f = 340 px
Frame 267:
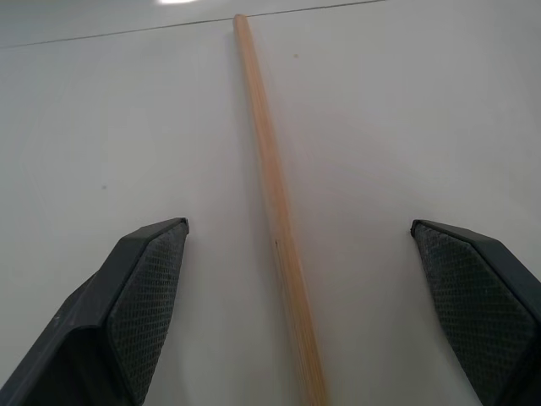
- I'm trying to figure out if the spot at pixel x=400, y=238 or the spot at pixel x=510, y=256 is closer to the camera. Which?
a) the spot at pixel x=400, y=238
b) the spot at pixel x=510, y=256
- b
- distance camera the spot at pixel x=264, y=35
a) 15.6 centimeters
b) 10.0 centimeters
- a
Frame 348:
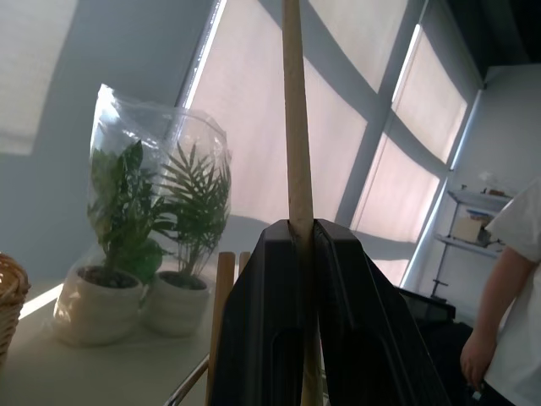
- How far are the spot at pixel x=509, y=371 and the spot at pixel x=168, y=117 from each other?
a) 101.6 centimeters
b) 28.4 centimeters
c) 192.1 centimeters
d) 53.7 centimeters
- a
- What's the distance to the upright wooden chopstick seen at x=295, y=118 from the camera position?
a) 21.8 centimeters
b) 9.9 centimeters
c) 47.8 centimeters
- b
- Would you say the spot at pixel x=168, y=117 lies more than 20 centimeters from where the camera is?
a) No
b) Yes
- b
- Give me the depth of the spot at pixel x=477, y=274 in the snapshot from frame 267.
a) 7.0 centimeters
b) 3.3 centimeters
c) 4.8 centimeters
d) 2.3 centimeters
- a
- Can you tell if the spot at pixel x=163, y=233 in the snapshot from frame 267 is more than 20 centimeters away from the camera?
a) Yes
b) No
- b
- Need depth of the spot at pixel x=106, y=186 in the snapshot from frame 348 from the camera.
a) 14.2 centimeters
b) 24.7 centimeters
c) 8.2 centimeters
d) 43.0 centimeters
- d
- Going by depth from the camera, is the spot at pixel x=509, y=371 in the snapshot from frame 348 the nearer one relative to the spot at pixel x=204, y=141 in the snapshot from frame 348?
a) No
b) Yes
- a
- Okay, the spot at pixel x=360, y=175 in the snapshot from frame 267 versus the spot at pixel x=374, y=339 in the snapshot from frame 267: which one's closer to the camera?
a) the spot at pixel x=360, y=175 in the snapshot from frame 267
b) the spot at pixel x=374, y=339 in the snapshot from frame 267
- b
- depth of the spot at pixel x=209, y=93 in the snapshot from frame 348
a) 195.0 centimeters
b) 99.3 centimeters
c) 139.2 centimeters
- b
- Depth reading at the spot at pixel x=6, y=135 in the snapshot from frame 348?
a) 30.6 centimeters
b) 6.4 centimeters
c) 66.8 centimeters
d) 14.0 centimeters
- c
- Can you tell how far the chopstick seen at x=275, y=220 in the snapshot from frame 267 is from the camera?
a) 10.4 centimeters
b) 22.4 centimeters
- a
